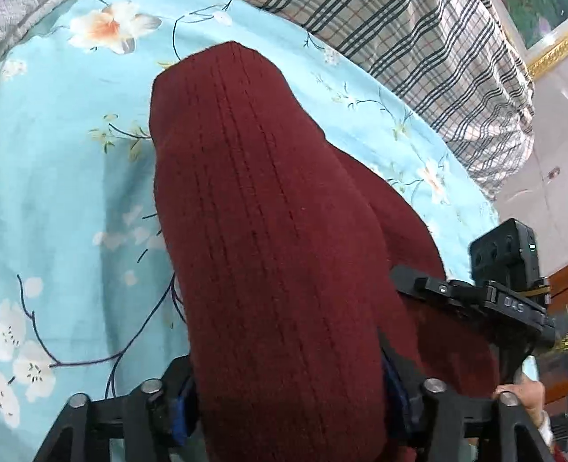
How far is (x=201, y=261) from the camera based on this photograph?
0.086 m

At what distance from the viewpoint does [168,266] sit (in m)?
0.136

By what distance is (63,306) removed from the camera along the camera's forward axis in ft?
0.306

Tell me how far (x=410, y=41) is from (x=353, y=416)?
0.578 metres

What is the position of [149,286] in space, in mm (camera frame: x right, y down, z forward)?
(-69, 27, 125)

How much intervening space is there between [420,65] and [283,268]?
0.589 metres

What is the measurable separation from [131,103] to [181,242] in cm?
15.4

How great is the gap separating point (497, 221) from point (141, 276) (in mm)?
1118

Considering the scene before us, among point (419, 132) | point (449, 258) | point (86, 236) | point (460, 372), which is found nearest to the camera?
point (86, 236)

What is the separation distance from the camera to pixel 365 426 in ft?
0.220

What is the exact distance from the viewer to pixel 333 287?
0.271 feet

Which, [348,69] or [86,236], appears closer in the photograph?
[86,236]

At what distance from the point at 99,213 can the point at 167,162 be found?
60 mm

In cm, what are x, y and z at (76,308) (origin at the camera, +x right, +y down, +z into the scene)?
(-9.8, 3.3, 9.7)

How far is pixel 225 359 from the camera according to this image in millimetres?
75

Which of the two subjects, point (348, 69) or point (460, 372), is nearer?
point (460, 372)

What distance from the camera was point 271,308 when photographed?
0.077m

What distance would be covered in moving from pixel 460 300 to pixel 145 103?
0.911 feet

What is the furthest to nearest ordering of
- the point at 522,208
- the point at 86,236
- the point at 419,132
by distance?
the point at 522,208 > the point at 419,132 > the point at 86,236

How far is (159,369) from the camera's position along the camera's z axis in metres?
0.107

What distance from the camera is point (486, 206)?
30.15 inches

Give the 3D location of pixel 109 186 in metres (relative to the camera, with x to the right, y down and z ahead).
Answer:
(-0.102, -0.028, 0.136)

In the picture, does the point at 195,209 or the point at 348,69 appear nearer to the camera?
the point at 195,209
